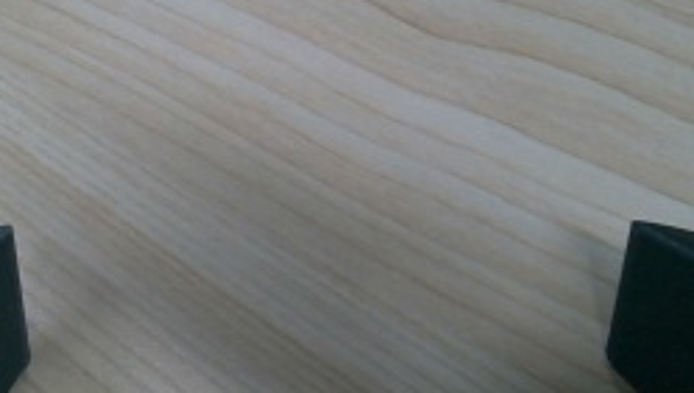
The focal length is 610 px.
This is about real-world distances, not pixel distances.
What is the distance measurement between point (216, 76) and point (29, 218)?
0.144 ft

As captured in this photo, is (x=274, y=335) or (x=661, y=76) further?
(x=661, y=76)

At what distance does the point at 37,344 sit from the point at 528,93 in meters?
0.100

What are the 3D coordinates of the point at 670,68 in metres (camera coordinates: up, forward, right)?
(0.025, 0.131, 0.063)

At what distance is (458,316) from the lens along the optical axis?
0.100 meters

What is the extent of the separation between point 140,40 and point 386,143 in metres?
0.053

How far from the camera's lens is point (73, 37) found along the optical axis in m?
0.117

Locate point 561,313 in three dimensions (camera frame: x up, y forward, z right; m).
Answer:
(-0.019, 0.103, 0.034)

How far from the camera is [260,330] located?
0.094 m

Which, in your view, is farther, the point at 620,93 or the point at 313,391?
the point at 620,93

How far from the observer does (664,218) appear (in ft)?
0.374

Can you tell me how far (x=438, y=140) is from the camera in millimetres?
116

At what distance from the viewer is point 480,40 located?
129mm

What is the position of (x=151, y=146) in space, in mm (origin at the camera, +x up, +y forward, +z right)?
(9, 107, -36)

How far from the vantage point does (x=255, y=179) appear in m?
0.107

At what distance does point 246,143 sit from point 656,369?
0.071 meters

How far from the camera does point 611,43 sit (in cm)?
13.2

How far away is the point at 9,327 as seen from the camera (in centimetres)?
7.0

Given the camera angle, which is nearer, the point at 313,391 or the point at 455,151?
the point at 313,391

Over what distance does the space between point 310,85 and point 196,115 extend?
23mm

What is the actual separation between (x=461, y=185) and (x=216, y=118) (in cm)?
4.6
